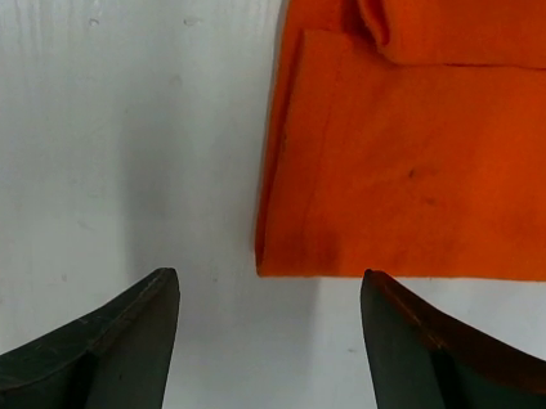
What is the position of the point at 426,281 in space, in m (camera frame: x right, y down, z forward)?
(0.060, 0.030, 0.199)

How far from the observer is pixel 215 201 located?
0.550ft

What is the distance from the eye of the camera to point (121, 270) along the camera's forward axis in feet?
0.563

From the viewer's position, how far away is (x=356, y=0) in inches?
5.81

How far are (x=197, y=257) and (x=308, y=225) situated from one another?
0.130 feet

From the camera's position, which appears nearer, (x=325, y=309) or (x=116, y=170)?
(x=116, y=170)

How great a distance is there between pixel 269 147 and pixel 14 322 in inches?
4.17

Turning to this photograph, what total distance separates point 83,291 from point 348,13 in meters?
0.124

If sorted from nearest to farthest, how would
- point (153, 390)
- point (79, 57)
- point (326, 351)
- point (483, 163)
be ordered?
point (153, 390) → point (79, 57) → point (483, 163) → point (326, 351)

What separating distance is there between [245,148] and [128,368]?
0.272ft

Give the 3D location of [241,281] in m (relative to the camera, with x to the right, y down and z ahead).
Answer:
(-0.011, 0.027, 0.182)

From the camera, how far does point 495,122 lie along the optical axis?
17.3 cm

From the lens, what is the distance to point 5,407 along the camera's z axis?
5.5 cm

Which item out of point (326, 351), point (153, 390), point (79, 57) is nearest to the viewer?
point (153, 390)

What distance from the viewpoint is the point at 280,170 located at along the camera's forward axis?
0.541ft

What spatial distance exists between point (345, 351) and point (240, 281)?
5.7cm

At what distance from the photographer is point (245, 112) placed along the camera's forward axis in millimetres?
158

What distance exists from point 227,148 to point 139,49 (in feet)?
0.129

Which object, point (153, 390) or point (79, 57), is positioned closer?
point (153, 390)

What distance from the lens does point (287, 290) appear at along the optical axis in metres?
0.187

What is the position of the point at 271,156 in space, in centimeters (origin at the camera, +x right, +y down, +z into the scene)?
(-0.1, -1.6, 16.4)

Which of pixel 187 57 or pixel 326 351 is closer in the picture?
pixel 187 57

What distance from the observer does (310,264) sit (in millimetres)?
182
